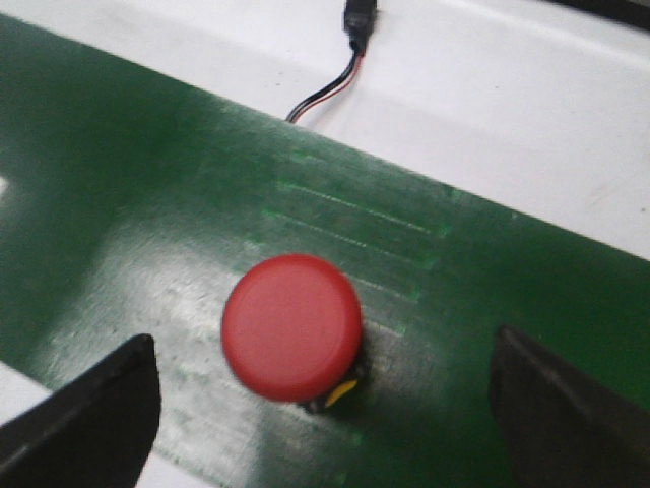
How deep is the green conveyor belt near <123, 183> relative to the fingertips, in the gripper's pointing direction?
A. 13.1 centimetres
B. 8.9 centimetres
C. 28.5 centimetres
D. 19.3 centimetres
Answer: A
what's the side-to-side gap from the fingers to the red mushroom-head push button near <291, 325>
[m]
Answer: left by 0.011 metres
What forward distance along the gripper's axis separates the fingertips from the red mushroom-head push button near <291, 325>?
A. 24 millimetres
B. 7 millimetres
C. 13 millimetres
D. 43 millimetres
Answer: A
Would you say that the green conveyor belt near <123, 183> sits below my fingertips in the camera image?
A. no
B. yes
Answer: A
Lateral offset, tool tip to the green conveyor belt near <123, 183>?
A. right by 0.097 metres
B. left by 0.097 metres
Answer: B
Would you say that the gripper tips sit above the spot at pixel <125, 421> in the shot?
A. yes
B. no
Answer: A
